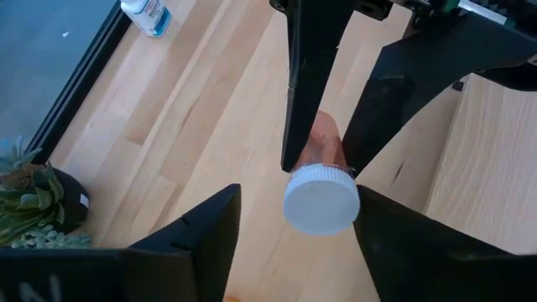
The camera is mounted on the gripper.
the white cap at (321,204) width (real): 25 millimetres.
